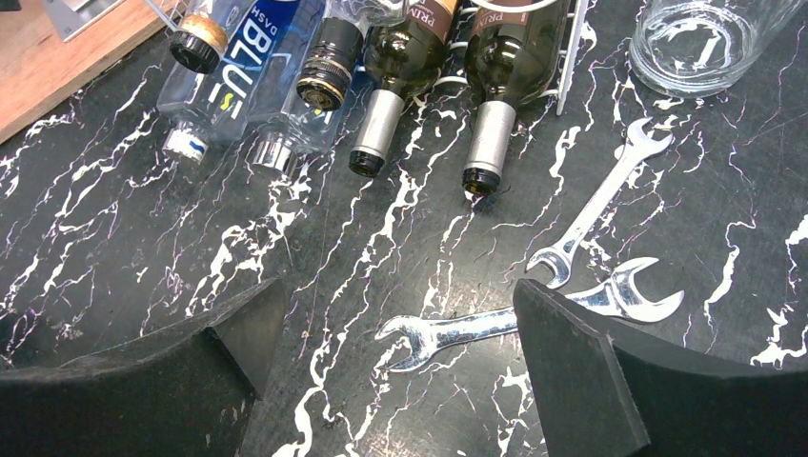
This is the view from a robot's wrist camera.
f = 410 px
> open gripper how much for the ribbed black cap at (194, 54)? Give it in meters.
0.02
> Find the real distance, not the image one, between the bottle at (515, 43) and the ribbed black cap at (194, 54). Give it in meters.
0.23
> Which lies at a shorter distance from the camera: the ribbed black cap at (194, 54) or the wrench at (640, 148)?
ribbed black cap
